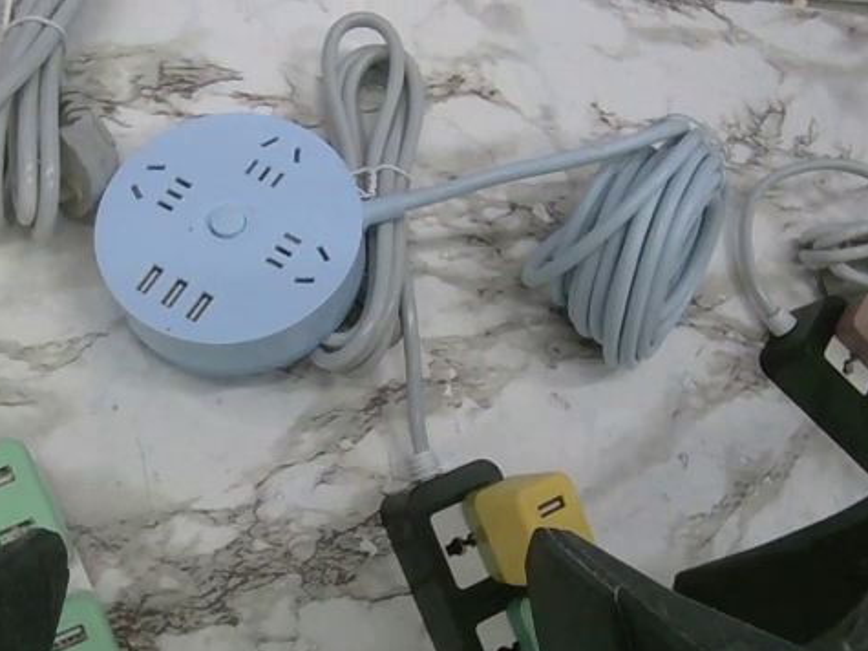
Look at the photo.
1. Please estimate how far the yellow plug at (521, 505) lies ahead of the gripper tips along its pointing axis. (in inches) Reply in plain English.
Depth-wise, along the approach, the yellow plug at (521, 505) lies in front of the fingers by 3.6 inches.
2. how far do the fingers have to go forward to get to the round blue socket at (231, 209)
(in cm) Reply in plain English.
Moving straight along its axis, the tool tip reaches the level of the round blue socket at (231, 209) after 19.5 centimetres.
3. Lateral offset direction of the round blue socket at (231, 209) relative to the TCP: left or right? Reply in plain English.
Relative to my fingers, the round blue socket at (231, 209) is on my left.
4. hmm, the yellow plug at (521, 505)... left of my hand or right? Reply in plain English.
Horizontally, the yellow plug at (521, 505) is offset from the gripper to the right.
